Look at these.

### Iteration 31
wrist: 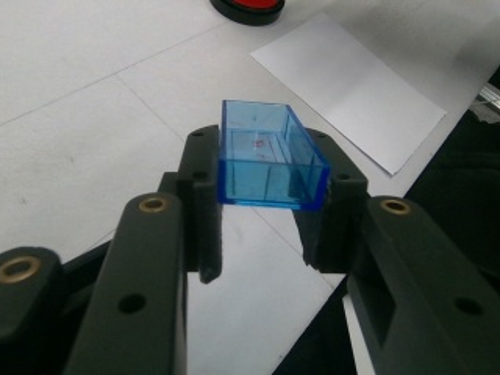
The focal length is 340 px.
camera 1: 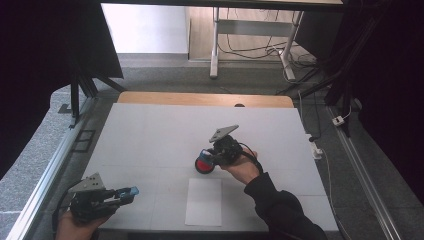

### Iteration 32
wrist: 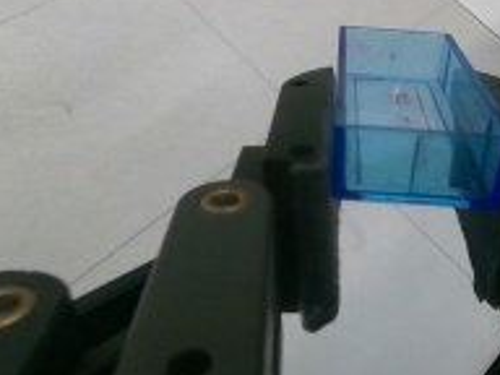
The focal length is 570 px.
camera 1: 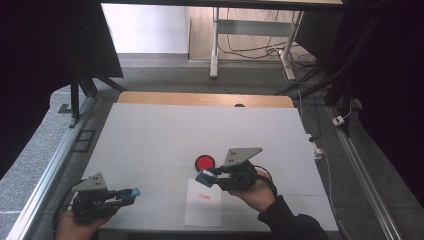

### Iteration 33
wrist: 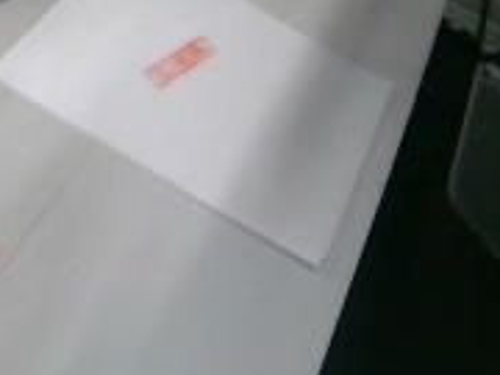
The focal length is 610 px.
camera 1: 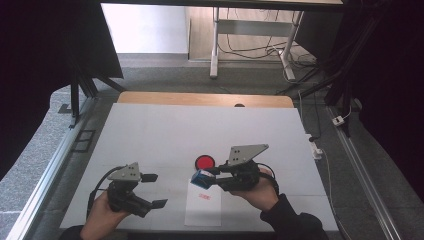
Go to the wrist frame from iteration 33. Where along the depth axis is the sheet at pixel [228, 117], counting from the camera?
0.251 m

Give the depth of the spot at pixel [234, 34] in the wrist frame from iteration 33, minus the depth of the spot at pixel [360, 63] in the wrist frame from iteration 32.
0.149 m

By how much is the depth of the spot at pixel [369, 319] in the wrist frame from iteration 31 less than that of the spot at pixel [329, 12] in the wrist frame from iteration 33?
0.227 m

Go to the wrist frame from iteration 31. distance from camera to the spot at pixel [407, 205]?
0.083 m

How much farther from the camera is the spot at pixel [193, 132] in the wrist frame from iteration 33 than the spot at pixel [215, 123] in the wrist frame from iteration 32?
0.037 m

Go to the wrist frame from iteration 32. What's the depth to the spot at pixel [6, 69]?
0.206 m

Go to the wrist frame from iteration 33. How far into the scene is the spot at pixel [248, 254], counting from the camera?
0.224 m

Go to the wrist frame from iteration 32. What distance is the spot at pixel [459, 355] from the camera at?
0.175 m

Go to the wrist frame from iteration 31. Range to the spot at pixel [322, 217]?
0.090 m

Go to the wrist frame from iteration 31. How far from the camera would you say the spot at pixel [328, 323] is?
0.193 m

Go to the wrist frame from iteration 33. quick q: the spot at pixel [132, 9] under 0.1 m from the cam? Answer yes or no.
No

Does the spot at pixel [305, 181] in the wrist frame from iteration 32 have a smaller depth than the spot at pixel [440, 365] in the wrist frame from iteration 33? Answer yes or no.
Yes

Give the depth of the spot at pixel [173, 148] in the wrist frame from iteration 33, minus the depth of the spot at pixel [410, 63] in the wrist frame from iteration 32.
0.110 m

